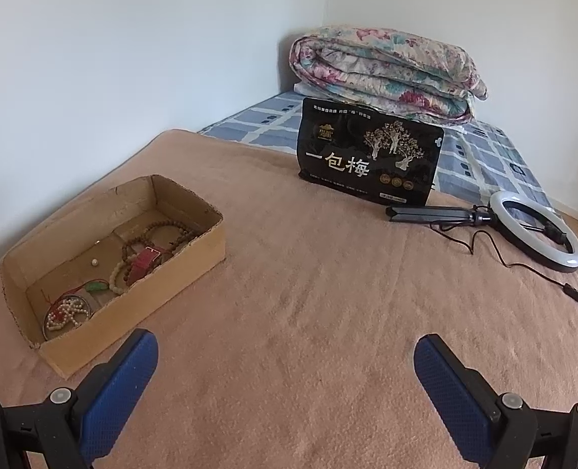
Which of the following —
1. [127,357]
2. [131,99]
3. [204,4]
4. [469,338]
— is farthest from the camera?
[204,4]

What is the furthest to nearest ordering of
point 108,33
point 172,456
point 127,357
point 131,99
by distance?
point 131,99 > point 108,33 > point 172,456 > point 127,357

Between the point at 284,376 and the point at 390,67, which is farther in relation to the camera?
the point at 390,67

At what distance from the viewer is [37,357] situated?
0.234m

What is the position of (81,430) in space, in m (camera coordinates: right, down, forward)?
(-0.051, 0.048, 0.052)

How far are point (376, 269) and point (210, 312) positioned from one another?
8.23 inches

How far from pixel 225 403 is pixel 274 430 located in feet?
0.160

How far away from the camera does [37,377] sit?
0.216m

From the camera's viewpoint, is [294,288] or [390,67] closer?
[294,288]

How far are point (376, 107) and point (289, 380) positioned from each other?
3.433 feet

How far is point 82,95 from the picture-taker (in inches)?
16.48

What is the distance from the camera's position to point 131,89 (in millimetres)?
521

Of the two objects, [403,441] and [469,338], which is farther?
[469,338]

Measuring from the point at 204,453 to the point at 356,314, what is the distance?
210mm

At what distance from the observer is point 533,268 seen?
400 mm

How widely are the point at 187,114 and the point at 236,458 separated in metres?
0.736

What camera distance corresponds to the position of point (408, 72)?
0.928 meters

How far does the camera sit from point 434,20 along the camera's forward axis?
41.64 inches

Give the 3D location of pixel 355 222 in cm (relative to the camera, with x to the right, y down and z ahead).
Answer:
(9.9, -1.9, 45.9)

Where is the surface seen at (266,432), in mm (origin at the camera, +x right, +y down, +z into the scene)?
(-18, 164, 220)

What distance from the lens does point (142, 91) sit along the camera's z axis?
549 mm

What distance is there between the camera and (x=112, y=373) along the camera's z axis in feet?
0.243

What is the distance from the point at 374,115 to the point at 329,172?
126 millimetres
